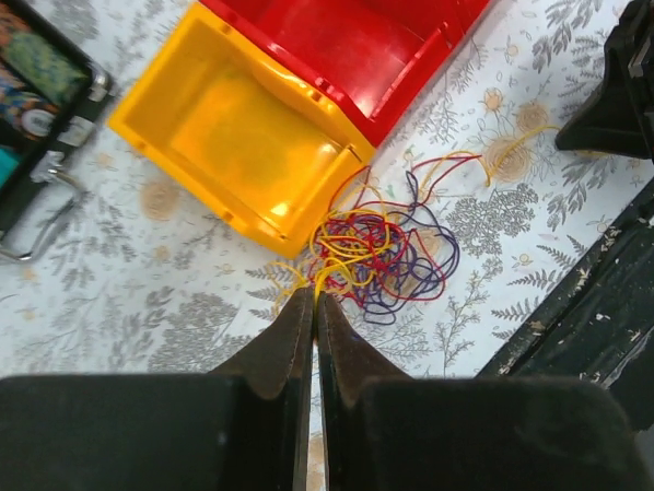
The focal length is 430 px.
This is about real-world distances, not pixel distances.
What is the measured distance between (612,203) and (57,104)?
19.84 inches

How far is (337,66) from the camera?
1.296 feet

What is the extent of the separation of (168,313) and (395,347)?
8.60 inches

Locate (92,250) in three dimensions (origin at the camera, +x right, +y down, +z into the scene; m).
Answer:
(-0.231, 0.005, 0.415)

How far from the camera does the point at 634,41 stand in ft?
0.863

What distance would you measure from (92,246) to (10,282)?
9.6 cm

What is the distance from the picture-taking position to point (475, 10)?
35.4 centimetres

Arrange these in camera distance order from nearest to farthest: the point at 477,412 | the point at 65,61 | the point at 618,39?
1. the point at 477,412
2. the point at 618,39
3. the point at 65,61

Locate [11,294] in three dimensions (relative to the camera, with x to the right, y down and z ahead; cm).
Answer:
(-31.8, 5.0, 42.2)

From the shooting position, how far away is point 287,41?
1.304 ft

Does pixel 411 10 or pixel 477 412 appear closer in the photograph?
pixel 477 412

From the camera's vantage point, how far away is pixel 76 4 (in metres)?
0.413

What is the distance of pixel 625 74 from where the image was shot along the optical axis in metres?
0.280

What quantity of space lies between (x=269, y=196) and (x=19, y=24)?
269mm

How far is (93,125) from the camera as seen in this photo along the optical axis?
0.403m

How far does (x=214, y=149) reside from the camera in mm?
403

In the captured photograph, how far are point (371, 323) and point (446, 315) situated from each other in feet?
0.227

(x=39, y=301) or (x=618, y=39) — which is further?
(x=39, y=301)

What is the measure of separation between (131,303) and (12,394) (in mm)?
418

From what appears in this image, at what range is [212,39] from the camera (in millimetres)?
350

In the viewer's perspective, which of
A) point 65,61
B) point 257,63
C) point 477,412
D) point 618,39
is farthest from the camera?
point 65,61

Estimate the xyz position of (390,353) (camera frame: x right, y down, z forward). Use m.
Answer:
(0.059, 0.100, 0.398)

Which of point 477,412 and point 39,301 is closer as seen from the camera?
point 477,412
